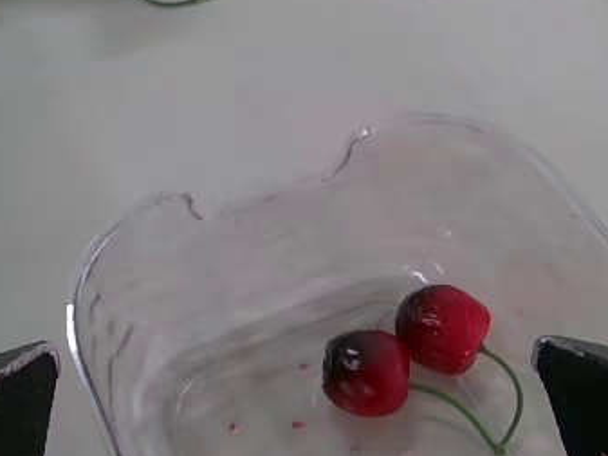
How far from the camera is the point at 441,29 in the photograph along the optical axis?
0.372m

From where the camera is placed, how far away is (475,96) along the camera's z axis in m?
0.345

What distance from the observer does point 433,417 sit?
0.248 metres

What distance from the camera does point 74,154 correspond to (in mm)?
305

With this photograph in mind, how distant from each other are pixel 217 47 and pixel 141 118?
0.057m

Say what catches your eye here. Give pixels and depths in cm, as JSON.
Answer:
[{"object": "cherries", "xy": [399, 352], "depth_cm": 24.2}]

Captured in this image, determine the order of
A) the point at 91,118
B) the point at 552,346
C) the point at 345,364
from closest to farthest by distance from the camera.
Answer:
the point at 552,346 < the point at 345,364 < the point at 91,118

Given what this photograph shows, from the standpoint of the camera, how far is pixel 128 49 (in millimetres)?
345

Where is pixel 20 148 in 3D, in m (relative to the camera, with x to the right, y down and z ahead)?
(-0.123, -0.035, 0.305)

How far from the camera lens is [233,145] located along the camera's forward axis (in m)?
0.315

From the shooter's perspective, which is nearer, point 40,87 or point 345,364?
point 345,364

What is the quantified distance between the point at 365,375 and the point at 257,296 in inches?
2.26

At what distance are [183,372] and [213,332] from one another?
0.019 metres

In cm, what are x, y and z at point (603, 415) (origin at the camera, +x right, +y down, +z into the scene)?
(3.6, 2.3, 8.7)

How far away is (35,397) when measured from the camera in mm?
87

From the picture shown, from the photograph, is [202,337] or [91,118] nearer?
[202,337]

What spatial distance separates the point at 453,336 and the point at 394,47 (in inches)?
6.60

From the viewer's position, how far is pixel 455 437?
24.5cm
